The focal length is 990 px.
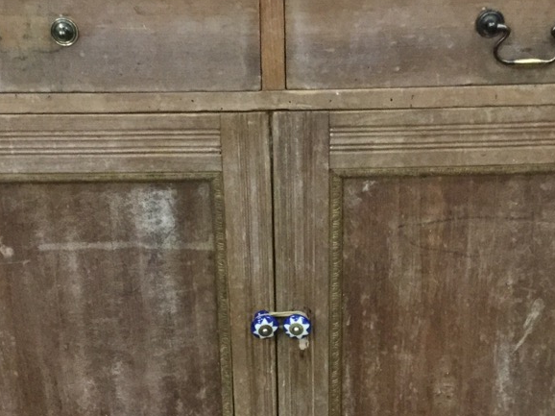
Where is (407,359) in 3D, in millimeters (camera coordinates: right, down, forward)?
(169, 197, 1275)

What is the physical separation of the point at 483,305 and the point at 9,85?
631 millimetres

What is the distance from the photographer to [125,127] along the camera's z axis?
3.76ft

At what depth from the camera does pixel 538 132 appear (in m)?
1.15

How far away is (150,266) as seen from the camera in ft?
4.03

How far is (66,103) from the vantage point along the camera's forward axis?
3.72ft

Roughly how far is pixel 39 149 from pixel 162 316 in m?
0.26

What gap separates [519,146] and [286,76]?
0.93 feet

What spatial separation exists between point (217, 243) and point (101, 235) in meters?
0.14

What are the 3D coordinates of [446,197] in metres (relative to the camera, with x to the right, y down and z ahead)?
(0.20, -0.01, 1.19)

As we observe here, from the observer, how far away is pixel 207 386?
4.25 ft

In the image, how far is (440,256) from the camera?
1218 millimetres

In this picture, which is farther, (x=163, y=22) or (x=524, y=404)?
(x=524, y=404)

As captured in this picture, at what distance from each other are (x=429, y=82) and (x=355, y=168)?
131mm

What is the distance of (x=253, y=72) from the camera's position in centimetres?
113

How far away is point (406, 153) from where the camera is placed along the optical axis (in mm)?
1160

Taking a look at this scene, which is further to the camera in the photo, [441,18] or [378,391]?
[378,391]

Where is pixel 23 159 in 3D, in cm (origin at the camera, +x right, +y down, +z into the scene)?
(-30, -6, 116)

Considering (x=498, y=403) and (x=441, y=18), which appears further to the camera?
(x=498, y=403)

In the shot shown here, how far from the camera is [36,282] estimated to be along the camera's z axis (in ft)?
4.06

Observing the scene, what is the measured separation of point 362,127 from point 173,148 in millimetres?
220
